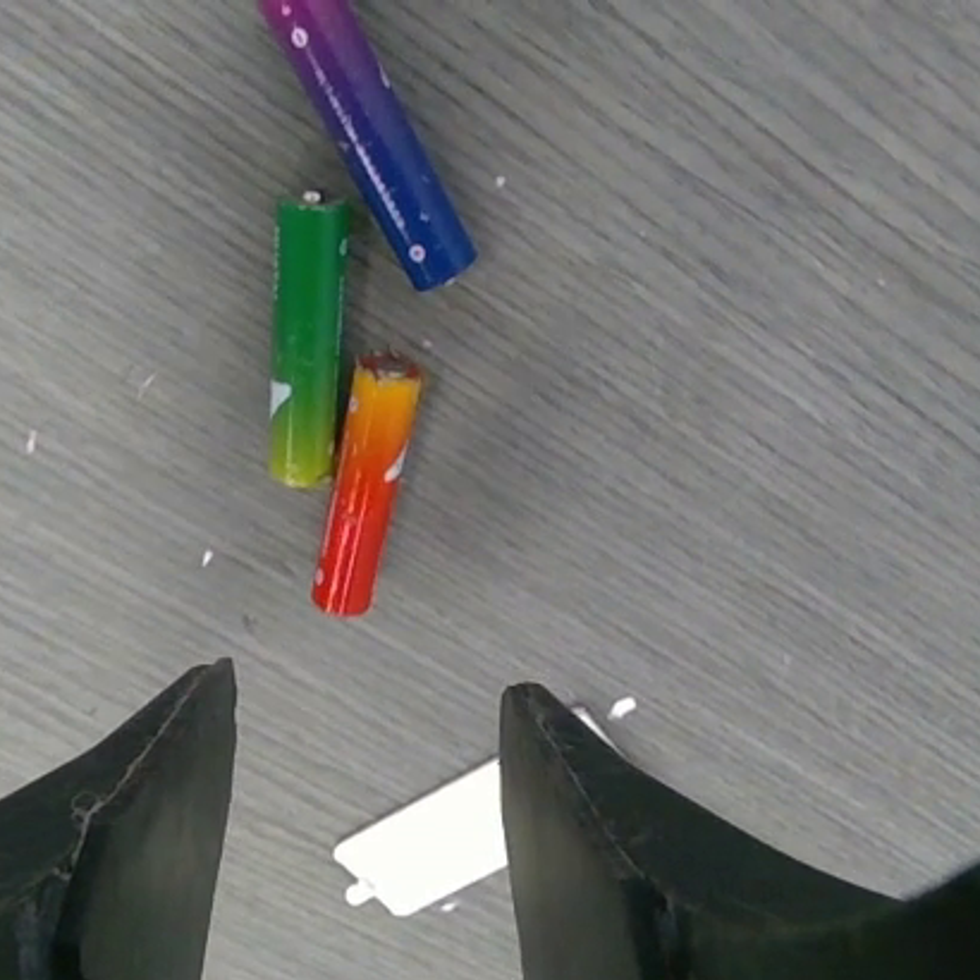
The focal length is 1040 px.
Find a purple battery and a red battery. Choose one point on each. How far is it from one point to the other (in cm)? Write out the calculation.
Purple battery: pixel (359, 130), depth ≈ 13.5 cm
Red battery: pixel (388, 381), depth ≈ 15.3 cm
Offset across the image ≈ 3.0 cm
Depth offset = 15.3 - 13.5 = 1.8 cm
Straight-line distance = √(offset across the image² + depth offset²) = √(3.0² + 1.8²) = 3.5 cm
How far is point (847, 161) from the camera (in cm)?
14.3
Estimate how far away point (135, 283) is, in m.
0.156
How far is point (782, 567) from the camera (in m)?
0.175
